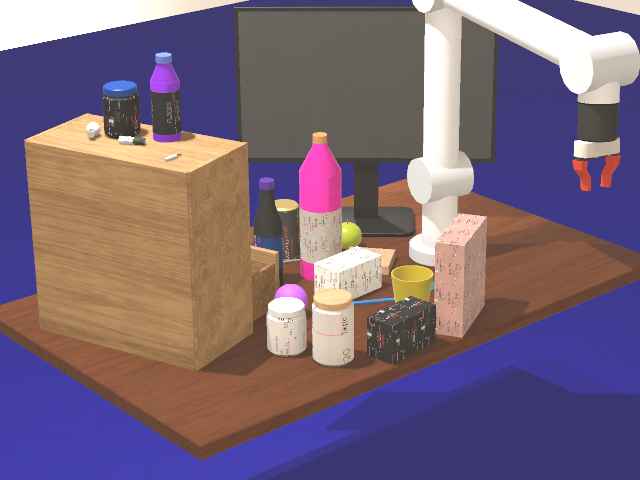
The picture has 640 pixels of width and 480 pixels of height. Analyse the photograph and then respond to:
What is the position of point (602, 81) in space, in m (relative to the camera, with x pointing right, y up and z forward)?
(0.503, 0.282, 2.810)

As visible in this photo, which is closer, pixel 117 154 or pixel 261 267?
pixel 117 154

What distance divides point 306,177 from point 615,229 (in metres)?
2.436

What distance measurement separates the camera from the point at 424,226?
339.8cm

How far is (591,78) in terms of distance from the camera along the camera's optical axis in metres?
2.795

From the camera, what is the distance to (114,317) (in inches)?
118.29

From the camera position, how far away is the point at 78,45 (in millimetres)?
7770

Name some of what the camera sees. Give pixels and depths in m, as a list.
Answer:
- jar [121, 109]: 2.950 m
- box [349, 272]: 3.205 m

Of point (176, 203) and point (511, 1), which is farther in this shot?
point (511, 1)

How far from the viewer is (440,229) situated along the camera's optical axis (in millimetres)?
3378

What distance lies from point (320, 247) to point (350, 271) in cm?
11.6

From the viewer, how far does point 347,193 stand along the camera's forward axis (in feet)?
19.026

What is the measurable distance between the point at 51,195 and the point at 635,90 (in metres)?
4.451

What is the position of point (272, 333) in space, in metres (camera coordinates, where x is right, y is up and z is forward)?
(-0.090, -0.177, 2.982)

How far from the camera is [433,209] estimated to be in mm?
3364

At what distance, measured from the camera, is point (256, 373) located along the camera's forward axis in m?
2.931

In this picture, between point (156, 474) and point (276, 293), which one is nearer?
point (276, 293)

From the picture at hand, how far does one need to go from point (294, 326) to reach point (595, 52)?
74.9 centimetres
